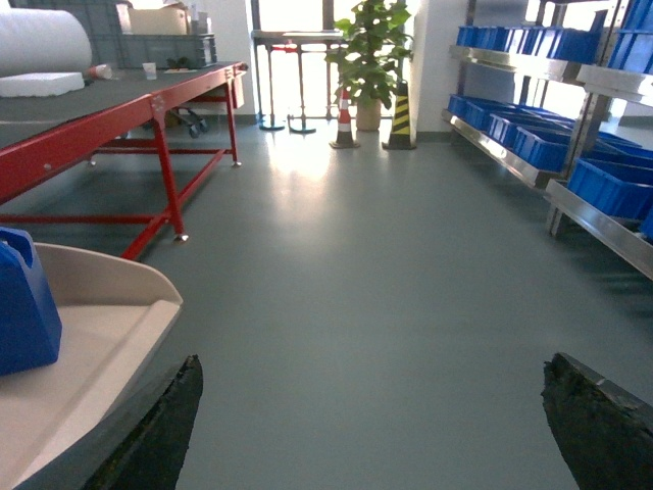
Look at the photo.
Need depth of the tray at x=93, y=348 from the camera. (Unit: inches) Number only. 10.8
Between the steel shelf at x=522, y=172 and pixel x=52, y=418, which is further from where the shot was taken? steel shelf at x=522, y=172
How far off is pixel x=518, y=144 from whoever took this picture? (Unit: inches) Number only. 99.7
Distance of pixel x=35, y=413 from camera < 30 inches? yes
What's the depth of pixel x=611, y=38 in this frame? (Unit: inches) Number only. 72.5
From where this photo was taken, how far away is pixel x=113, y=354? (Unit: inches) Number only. 10.4
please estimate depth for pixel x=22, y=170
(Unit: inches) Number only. 42.1
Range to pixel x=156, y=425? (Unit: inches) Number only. 3.0
